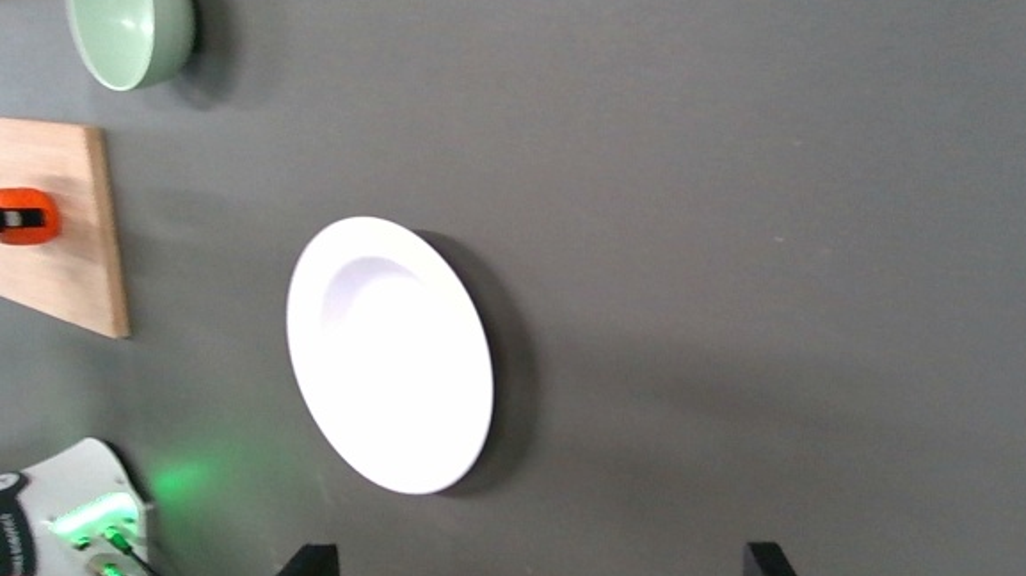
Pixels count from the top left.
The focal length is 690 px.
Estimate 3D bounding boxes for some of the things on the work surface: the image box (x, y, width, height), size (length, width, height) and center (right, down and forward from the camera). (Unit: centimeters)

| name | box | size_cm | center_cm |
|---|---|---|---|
| white plate | [286, 217, 207, 277] | [21.1, 20.8, 3.5] | [-9.2, 5.2, 55.3] |

